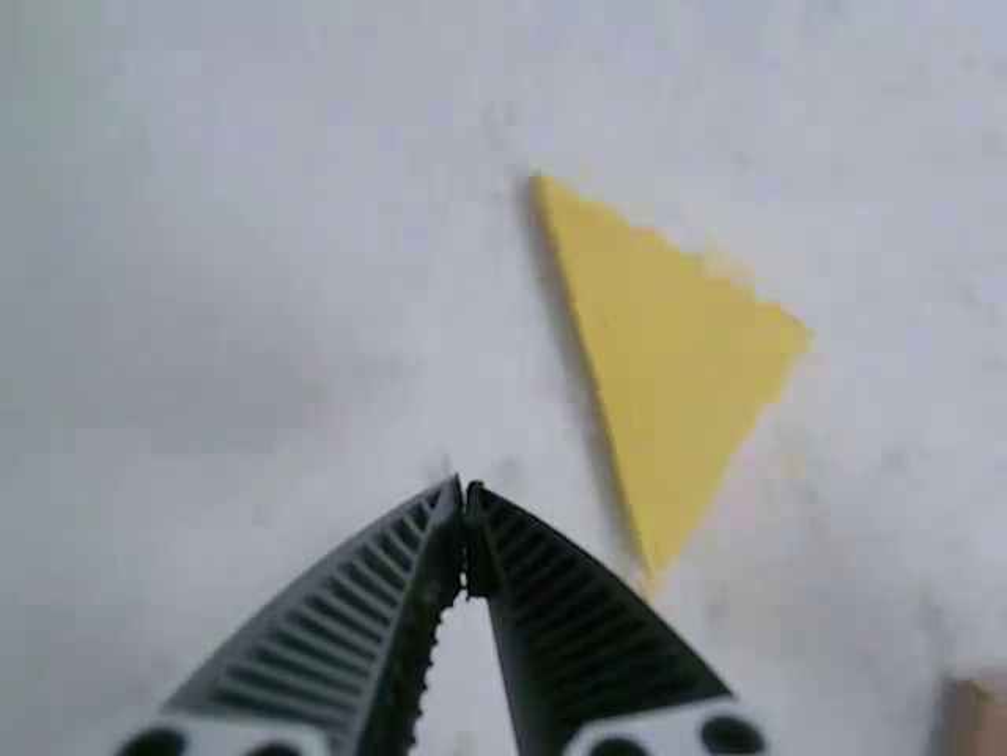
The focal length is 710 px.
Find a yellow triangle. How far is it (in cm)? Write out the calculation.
Position in the image: (677, 359)
Endpoints: (590, 386), (801, 322)
Apparent size = √((801 - 590)² + (386 - 322)²) = 220 px
Actual size ≈ 5.0 cm
Depth = focal length × actual size / apparent size = 710 × 5.0 / 220 = 16.1 cm
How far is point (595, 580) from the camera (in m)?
0.10
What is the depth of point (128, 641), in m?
0.19
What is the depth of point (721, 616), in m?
0.18
